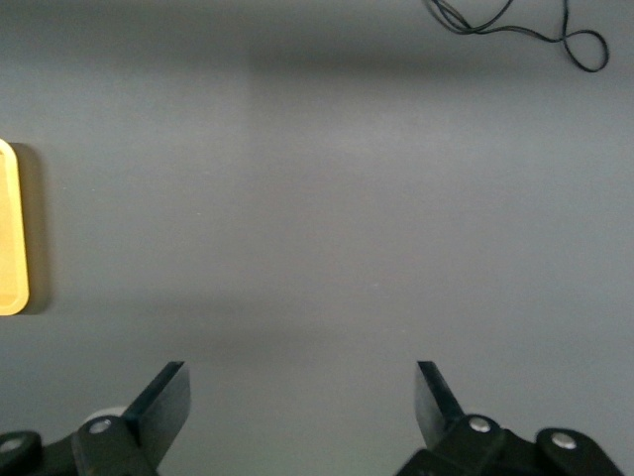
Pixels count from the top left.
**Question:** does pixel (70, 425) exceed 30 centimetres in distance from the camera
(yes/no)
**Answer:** Yes

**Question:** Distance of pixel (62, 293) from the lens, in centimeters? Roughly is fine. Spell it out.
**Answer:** Sixty centimetres

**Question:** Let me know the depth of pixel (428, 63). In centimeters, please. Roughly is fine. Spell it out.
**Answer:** Fifty-five centimetres

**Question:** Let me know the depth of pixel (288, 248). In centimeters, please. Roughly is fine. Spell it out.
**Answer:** Fifty-nine centimetres

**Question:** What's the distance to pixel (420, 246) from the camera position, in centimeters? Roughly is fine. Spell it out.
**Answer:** Fifty-nine centimetres

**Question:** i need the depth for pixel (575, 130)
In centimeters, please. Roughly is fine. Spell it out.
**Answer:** Fifty-six centimetres

